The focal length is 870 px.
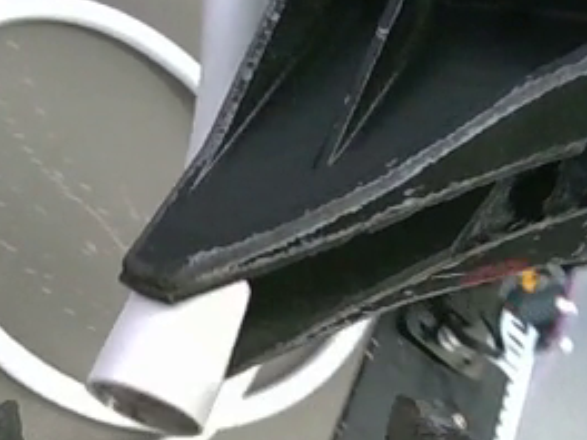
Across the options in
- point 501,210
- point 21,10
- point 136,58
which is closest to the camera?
point 501,210

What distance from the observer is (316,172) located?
0.158 m

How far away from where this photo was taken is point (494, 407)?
58.2 cm

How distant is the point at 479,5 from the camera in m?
0.176

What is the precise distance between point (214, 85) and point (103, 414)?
0.261 m

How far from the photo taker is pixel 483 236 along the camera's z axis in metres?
0.166

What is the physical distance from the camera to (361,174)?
155 millimetres

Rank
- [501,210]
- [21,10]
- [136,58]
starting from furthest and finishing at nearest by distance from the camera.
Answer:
[136,58]
[21,10]
[501,210]

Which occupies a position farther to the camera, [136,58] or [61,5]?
[136,58]

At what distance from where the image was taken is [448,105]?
6.48 inches

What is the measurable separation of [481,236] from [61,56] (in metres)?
0.354

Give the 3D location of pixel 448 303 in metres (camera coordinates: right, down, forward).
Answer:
(0.098, 0.054, 0.568)

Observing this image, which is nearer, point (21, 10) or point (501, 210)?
point (501, 210)

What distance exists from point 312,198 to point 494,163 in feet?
0.101

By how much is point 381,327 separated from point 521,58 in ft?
1.283

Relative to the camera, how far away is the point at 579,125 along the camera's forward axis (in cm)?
14.7

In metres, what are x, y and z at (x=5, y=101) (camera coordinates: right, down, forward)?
(-0.147, -0.061, 0.438)

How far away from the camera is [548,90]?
14.2cm

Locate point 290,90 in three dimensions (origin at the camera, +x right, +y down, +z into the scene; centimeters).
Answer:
(-0.1, -2.5, 17.7)

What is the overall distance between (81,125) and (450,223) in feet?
1.094

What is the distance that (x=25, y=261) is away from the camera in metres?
0.416

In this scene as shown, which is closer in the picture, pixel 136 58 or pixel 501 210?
pixel 501 210

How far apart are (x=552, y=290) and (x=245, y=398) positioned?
0.988ft
